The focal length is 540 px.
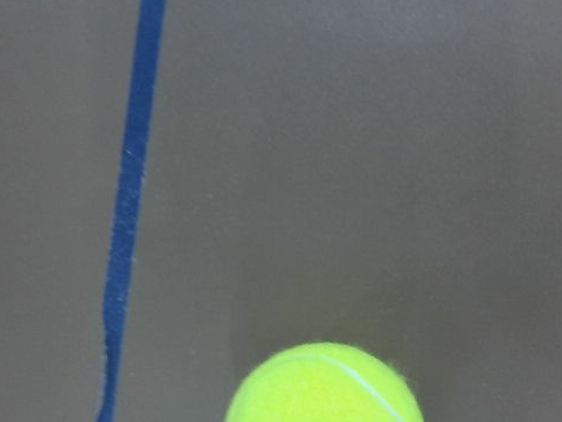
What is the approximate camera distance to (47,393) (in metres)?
0.210

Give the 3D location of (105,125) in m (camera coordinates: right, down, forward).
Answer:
(-0.065, -0.031, 0.200)

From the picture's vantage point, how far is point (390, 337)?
0.203m

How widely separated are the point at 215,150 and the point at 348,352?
3.42 inches

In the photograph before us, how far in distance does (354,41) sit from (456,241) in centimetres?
8.2

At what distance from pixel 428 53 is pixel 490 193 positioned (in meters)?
0.056

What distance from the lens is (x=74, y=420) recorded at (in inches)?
8.32

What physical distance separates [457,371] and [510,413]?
0.027 meters

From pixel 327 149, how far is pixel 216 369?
0.095 metres

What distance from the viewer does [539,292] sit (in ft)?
0.661

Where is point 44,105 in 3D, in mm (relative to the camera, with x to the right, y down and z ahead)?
(-87, -39, 200)

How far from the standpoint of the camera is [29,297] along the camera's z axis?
20.5 cm

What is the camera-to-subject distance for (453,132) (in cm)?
19.9

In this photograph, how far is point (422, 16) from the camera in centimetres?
19.6

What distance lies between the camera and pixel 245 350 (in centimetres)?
20.5

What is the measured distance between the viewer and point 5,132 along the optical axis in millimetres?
201

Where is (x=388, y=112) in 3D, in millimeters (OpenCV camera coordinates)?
(39, -36, 199)

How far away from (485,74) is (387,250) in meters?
0.073
